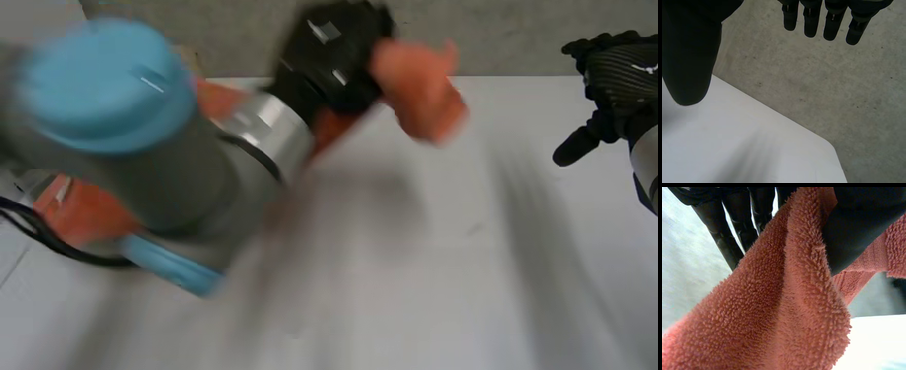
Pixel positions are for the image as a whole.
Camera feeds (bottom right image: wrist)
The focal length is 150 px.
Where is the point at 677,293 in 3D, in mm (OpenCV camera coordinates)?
(-373, 47, 517)

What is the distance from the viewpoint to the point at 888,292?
4.711 feet

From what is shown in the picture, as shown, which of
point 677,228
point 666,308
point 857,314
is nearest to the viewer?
point 666,308

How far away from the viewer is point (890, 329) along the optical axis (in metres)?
0.536

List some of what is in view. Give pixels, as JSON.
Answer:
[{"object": "coral terry towel", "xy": [788, 301]}]

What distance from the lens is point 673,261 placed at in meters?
0.535

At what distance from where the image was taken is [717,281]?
1.969 ft

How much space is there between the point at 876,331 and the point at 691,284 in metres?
0.711

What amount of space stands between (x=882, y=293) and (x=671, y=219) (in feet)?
5.171

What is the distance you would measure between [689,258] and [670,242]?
0.269ft

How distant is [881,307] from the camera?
128.2 cm

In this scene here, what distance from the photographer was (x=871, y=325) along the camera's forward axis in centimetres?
61.2

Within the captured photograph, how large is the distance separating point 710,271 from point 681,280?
0.105m

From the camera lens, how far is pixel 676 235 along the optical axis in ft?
1.842

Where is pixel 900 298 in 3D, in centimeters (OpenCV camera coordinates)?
(121.9, 19.3, 155.7)

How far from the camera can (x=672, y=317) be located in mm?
492

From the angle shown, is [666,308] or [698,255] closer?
[666,308]

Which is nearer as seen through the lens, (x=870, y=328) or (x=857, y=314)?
(x=870, y=328)
